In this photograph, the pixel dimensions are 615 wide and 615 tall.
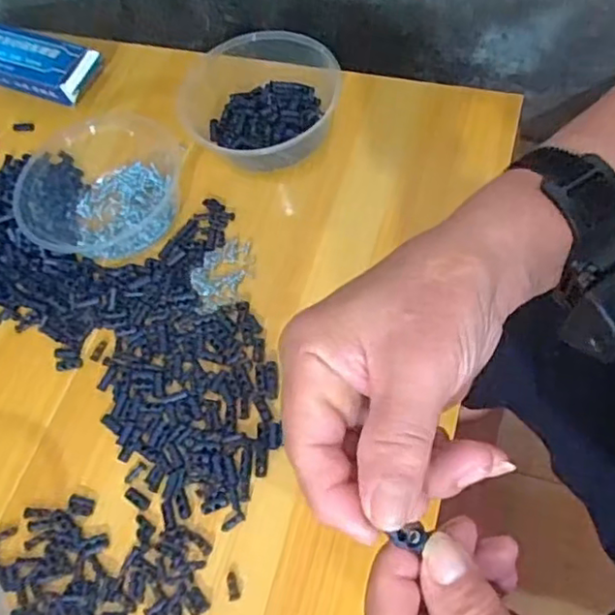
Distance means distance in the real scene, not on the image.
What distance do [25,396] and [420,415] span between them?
0.396 metres

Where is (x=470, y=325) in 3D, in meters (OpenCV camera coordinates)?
(0.061, 0.007, 0.230)

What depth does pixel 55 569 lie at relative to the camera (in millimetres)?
463

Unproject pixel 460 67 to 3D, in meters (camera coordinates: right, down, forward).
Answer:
(0.258, -0.404, 1.000)

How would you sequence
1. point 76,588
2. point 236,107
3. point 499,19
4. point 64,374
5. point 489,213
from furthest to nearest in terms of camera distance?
point 499,19, point 236,107, point 64,374, point 76,588, point 489,213

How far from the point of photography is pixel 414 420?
0.733 feet

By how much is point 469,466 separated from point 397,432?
0.035m

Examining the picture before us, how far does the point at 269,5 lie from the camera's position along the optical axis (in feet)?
3.268

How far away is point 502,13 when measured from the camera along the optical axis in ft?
2.911

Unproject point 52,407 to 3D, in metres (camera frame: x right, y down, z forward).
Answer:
(-0.190, 0.073, 0.517)

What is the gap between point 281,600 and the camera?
433 millimetres

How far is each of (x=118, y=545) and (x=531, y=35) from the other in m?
0.875

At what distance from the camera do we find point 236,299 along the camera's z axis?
0.519m

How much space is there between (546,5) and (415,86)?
43.7 cm

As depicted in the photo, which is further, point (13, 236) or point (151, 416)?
point (13, 236)

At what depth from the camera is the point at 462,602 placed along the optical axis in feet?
0.748

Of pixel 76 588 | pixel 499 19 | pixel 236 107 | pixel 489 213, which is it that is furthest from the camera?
pixel 499 19

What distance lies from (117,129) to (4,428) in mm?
252

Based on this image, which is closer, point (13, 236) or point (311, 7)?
point (13, 236)

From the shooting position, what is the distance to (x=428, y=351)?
0.736 ft

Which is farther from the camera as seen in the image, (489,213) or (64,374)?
(64,374)

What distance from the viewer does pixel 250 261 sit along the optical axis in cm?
53.5

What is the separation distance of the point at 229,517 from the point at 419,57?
0.820 m
